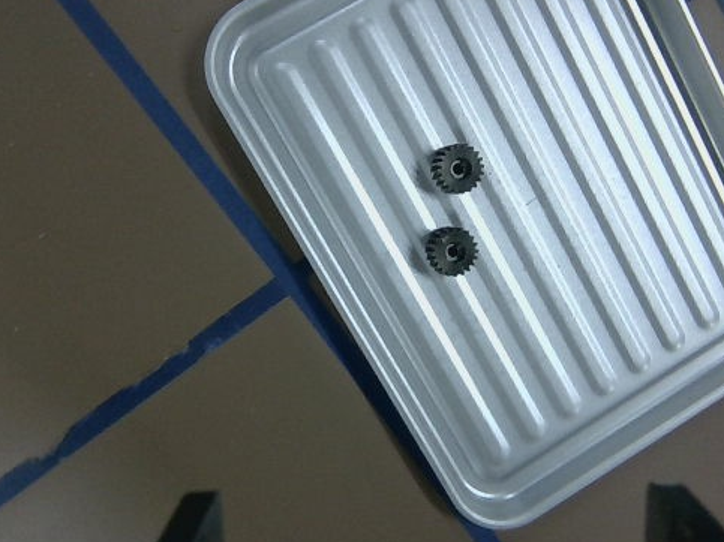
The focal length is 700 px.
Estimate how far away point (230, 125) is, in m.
0.280
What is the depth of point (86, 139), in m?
0.285
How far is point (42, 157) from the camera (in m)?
0.284
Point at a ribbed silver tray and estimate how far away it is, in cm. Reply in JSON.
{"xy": [643, 117], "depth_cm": 31.8}
